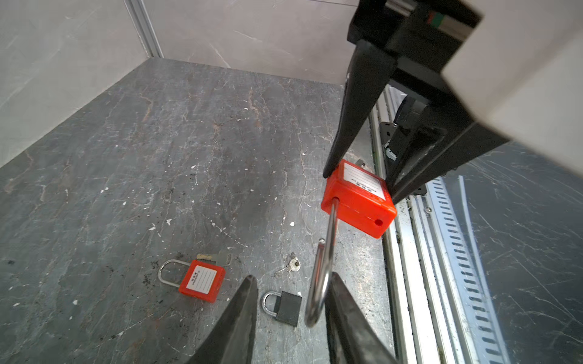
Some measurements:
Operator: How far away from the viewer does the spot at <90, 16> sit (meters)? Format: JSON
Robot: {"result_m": 0.506}
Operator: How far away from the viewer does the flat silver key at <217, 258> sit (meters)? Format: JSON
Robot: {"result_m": 0.304}
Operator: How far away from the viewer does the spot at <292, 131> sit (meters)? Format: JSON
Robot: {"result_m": 0.490}
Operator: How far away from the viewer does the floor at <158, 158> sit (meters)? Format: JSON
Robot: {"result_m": 0.417}
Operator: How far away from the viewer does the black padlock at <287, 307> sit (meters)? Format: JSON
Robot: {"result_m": 0.263}
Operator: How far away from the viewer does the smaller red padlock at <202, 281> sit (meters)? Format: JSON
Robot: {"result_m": 0.268}
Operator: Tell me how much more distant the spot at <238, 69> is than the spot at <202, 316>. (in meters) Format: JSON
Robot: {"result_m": 0.459}
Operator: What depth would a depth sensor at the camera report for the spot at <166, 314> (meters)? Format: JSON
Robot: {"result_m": 0.261}
